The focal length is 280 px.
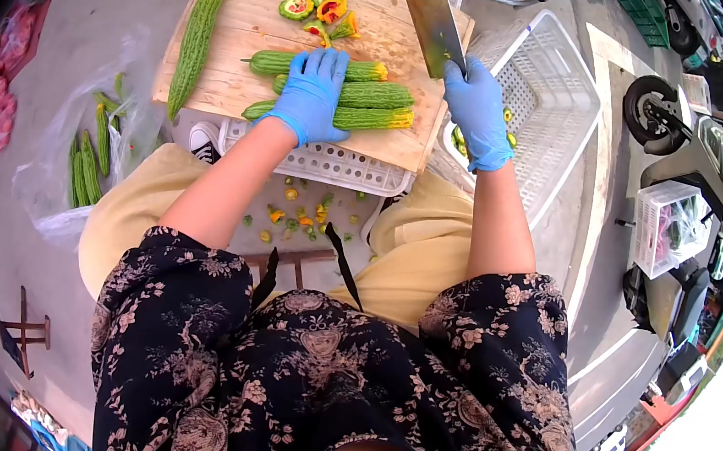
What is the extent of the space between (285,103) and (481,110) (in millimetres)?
244

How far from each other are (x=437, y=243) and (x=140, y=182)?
0.573 m

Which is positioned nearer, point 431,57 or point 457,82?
point 457,82

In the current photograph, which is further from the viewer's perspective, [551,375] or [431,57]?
[431,57]

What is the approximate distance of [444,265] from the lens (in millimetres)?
406

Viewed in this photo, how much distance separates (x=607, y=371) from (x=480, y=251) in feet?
8.739

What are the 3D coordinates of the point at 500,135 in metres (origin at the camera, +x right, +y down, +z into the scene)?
(0.148, -0.099, 0.267)

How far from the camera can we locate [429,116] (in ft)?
1.487

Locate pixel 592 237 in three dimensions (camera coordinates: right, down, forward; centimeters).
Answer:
(120.4, 4.1, 110.8)

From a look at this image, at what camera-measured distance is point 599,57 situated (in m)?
0.790

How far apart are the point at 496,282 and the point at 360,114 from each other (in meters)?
0.298

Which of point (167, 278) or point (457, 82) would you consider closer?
point (167, 278)

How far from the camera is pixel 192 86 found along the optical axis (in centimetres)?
34.6

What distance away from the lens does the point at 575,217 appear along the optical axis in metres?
1.050

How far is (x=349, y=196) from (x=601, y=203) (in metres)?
1.283

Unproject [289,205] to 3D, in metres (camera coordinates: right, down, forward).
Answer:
(-0.212, -0.061, 0.816)

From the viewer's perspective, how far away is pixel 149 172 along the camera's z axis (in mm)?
463

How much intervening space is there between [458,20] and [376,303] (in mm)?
537

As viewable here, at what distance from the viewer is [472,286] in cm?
31.1

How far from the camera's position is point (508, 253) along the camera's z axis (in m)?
0.288

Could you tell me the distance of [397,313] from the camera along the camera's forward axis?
416 mm

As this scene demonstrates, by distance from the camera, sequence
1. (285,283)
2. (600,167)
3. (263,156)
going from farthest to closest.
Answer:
(600,167), (285,283), (263,156)

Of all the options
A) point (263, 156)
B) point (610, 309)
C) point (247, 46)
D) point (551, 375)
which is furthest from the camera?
point (610, 309)
